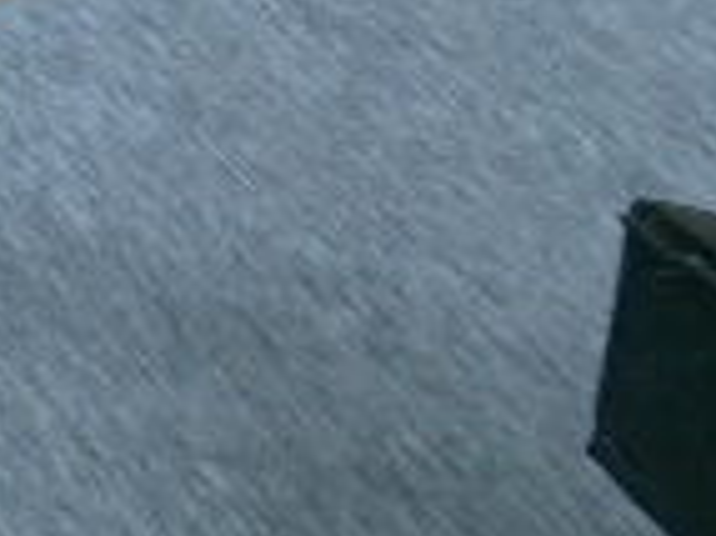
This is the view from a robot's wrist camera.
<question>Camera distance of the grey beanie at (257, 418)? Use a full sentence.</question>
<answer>The depth at the grey beanie at (257, 418) is 13.9 cm.</answer>
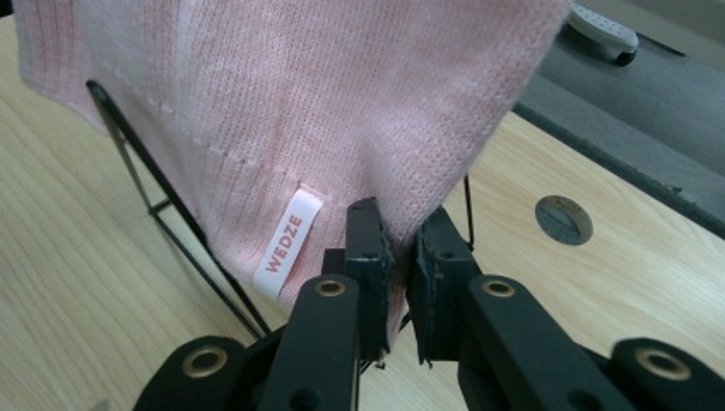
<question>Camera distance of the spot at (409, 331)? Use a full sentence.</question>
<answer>The depth at the spot at (409, 331) is 25.0 cm.</answer>
